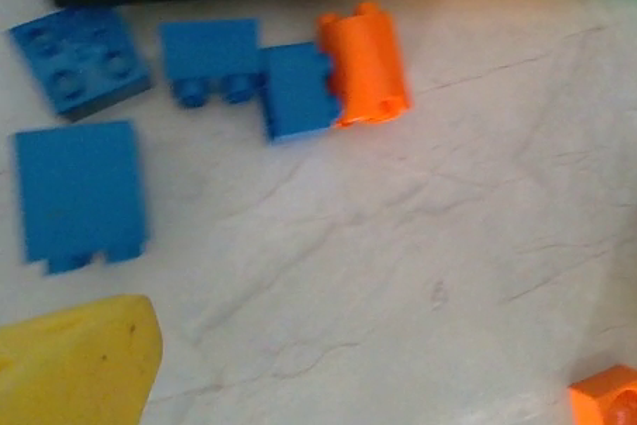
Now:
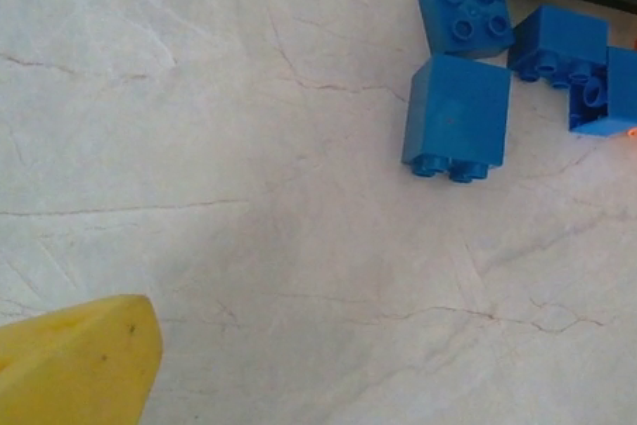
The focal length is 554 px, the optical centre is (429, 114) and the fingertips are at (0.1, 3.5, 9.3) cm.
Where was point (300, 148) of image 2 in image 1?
out of view
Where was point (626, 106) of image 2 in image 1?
[300, 114]
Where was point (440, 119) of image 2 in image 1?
[41, 213]
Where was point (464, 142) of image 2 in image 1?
[84, 230]
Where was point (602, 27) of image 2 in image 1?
[249, 27]
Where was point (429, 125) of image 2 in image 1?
[30, 225]
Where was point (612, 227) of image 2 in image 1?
[347, 235]
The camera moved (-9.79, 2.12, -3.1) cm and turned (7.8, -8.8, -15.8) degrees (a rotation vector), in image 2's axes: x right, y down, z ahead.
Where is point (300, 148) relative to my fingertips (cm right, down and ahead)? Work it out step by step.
In image 1: out of view, so can't triangulate
Depth by eye: about 21.6 cm
Right of the camera = (x - centre x) * depth / focal length = (300 - 429) * 21.6 / 554 = -5.0 cm
Down from the camera = (y - centre y) * depth / focal length = (148 - 114) * 21.6 / 554 = 1.3 cm
Offset = (right, down, depth) - fingertips = (-5.0, 1.3, 21.6) - (0.1, 3.5, 9.3) = (-5.1, -2.2, 12.3) cm
Between the fingers? no
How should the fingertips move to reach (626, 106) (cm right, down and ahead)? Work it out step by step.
In image 1: (300, 114)
Lens distortion: small
With the camera's turn undone = (300, 114) rotated by (-7.8, 8.8, 15.8) degrees = (380, 165)
Disparity in x = 380 - 626 = -246 px
Pixels from centre = 380 - 429 = -49 px
Depth = (focal length * move right - pixels from centre * move ahead) / disparity = (554 * (-9.79) - (-49) * (-3.1)) / (-246) = (-5423.66 - 151.9) / (-246) = -5575.56 / (-246) = 22.7 cm
Right of the camera = (x - centre x) * depth / focal length = (626 - 429) * 22.7 / 554 = 8.1 cm
Down from the camera = (y - centre y) * depth / focal length = (106 - 114) * 22.7 / 554 = -0.3 cm
Offset = (right, down, depth) - fingertips = (8.1, -0.3, 22.7) - (0.1, 3.5, 9.3) = (8.0, -3.8, 13.4) cm
Between the fingers? no
